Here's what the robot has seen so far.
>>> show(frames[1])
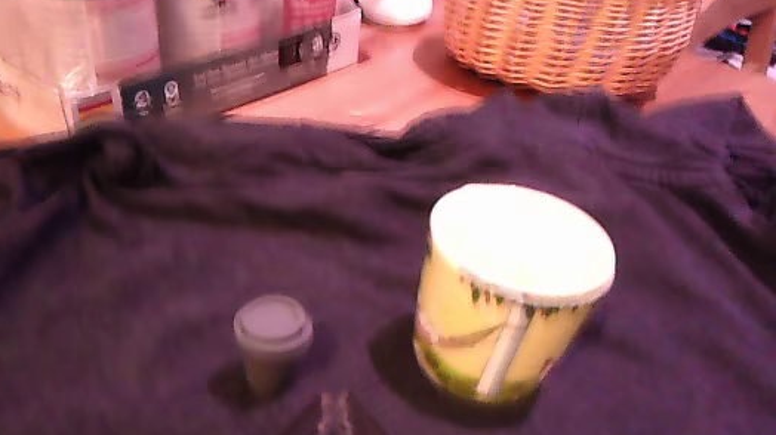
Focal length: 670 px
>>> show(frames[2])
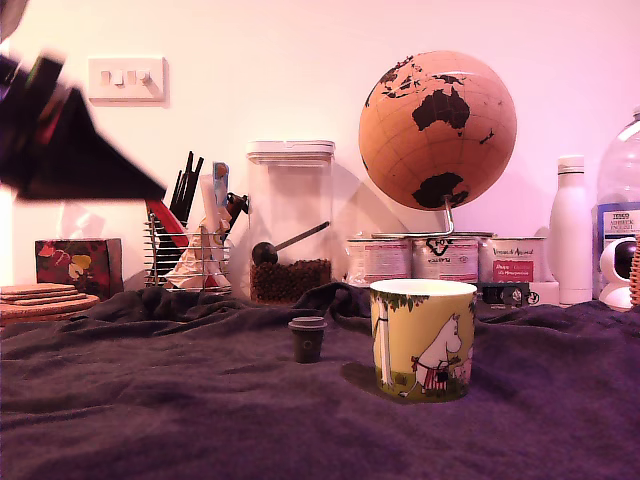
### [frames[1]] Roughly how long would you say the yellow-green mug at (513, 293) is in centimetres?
~11.0 cm

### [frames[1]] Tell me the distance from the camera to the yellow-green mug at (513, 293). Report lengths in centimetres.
~27.9 cm

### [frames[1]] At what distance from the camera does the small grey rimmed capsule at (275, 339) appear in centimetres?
~29.9 cm

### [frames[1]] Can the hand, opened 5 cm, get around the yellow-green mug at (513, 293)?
No

